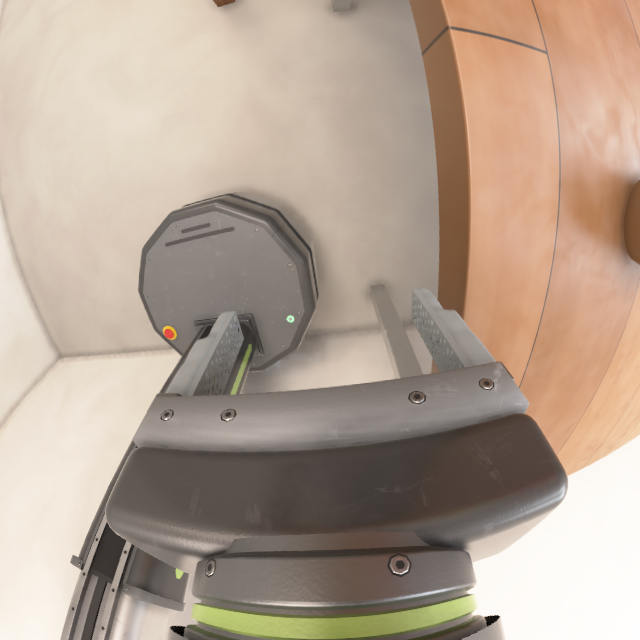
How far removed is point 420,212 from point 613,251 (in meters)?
0.760

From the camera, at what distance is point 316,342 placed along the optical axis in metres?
1.020

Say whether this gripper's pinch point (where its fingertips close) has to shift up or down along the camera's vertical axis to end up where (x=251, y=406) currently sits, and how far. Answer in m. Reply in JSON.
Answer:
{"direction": "down", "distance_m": 0.027}

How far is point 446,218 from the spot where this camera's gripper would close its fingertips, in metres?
0.103

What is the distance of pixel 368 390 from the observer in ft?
0.242

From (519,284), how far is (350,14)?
3.186 ft

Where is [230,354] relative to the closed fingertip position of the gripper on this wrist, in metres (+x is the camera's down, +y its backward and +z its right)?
(0.021, 0.019, -0.050)

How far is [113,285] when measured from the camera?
3.178 ft

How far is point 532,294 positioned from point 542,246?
34mm

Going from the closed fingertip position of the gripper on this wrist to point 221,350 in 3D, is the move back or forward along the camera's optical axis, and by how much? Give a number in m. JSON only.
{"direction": "back", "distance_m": 0.031}

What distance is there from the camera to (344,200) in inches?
32.29

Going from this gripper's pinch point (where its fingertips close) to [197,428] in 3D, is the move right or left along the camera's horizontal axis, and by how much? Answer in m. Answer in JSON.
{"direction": "left", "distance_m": 0.036}

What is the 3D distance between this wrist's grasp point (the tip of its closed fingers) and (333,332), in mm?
897

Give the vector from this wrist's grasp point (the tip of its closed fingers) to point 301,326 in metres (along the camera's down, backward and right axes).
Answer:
(0.020, -0.580, -0.051)

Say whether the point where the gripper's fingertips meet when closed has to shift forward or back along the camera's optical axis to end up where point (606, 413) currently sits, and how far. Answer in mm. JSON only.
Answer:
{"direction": "forward", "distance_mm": 69}

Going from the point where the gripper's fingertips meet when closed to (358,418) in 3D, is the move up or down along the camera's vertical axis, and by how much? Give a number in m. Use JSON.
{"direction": "down", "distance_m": 0.027}

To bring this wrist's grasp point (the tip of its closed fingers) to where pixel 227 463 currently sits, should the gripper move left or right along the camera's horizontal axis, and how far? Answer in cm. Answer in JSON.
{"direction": "left", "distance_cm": 2.4}

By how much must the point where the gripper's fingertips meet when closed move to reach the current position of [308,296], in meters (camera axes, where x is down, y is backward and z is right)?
(-0.055, -0.540, -0.031)

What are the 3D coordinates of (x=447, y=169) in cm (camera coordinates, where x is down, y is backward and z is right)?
(-9.3, -14.7, 7.9)

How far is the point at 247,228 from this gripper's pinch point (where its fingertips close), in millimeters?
525
